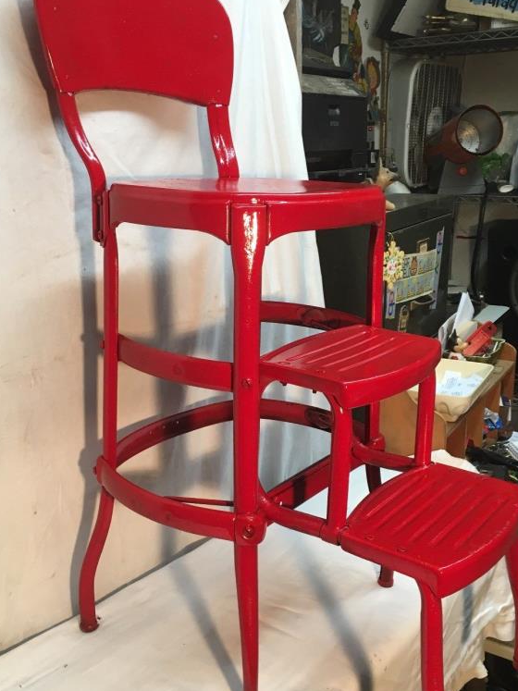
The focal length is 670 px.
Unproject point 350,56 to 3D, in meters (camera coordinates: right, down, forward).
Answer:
(0.29, -0.93, 2.21)

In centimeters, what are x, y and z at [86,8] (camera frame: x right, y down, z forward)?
(-20, -39, 80)

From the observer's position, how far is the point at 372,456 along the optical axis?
0.94 metres

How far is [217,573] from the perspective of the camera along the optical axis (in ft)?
3.49

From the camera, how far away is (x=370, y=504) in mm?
794

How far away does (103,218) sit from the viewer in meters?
0.82

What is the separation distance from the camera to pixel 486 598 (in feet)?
3.69

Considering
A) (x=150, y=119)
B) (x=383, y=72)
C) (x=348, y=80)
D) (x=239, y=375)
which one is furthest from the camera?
(x=383, y=72)

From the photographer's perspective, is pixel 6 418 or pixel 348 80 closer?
pixel 6 418

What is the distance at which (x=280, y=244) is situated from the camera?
123 centimetres

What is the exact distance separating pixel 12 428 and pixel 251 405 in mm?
369

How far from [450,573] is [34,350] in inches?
23.0

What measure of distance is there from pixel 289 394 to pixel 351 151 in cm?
71

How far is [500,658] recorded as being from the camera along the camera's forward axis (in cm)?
145

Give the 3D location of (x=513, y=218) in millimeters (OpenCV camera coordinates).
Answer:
(994, -493, 2643)

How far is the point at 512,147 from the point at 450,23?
0.47m

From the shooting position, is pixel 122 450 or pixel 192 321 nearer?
pixel 122 450

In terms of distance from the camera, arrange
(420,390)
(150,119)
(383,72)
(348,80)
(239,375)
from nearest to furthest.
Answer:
(239,375) < (420,390) < (150,119) < (348,80) < (383,72)

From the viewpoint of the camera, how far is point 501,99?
2.64 meters

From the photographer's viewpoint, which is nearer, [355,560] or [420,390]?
[420,390]

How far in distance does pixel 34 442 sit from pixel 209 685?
391 millimetres

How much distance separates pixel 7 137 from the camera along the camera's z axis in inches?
32.8

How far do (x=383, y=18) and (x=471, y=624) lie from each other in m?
1.98
